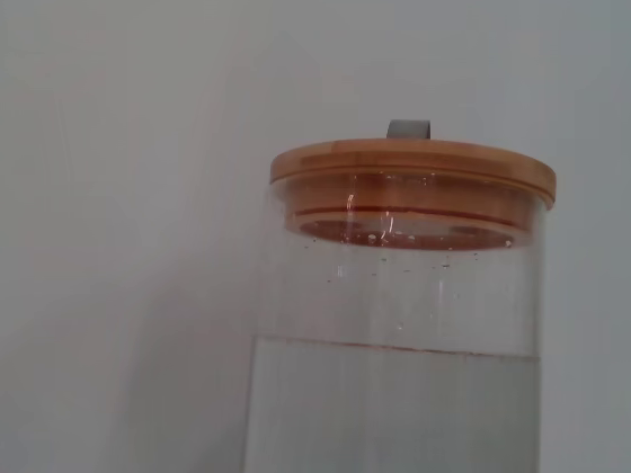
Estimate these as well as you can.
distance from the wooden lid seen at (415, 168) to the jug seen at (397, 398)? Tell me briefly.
Roughly 9.8 centimeters in a straight line.

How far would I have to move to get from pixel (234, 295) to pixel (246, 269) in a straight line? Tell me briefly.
~1.8 centimeters

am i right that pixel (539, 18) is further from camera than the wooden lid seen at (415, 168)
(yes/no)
Yes

